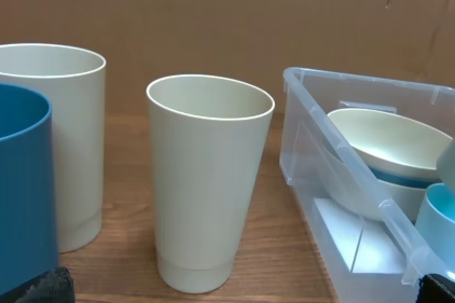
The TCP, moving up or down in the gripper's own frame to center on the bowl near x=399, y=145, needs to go 0.121 m down.
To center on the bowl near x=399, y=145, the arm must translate right.
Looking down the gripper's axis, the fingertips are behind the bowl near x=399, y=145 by 0.377 m.
